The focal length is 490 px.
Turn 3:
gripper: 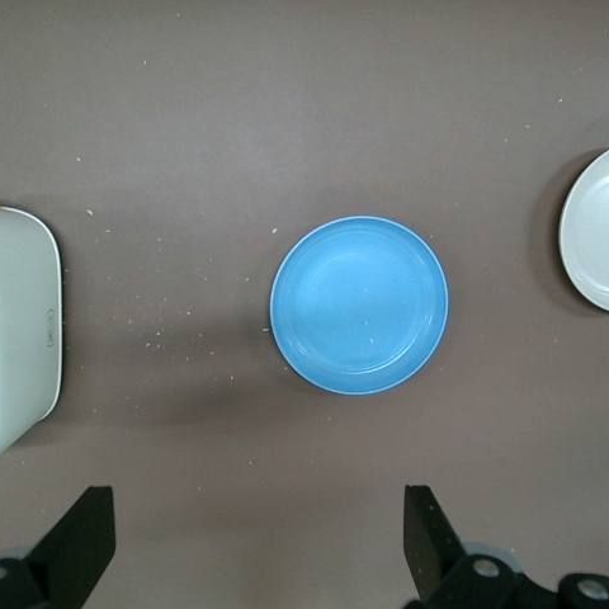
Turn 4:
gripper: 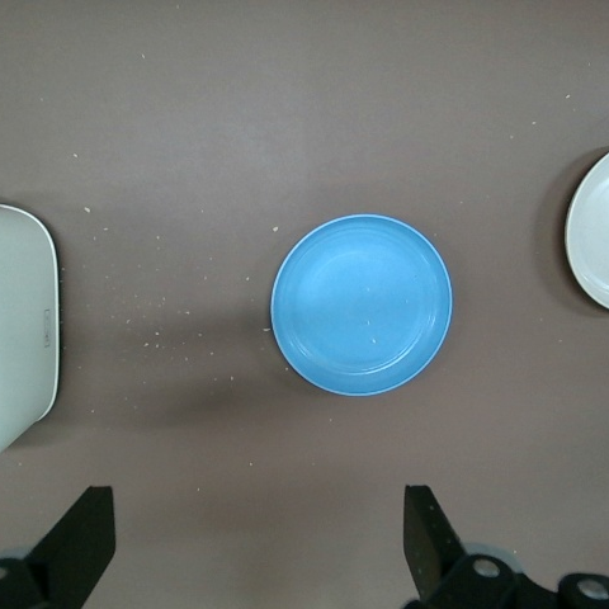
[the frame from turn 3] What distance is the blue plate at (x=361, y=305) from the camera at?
55.7 centimeters
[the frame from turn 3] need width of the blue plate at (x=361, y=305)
20.1 centimeters
